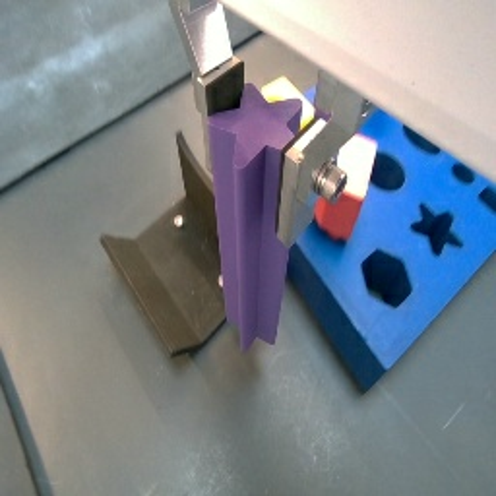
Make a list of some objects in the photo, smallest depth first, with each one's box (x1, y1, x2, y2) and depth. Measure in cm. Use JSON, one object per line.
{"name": "red block", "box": [314, 134, 376, 240], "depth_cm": 24.5}
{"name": "yellow block", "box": [262, 76, 314, 130], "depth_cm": 28.5}
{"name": "blue shape sorting board", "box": [289, 110, 496, 389], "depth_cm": 29.0}
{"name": "black metal bracket", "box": [101, 134, 225, 355], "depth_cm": 31.1}

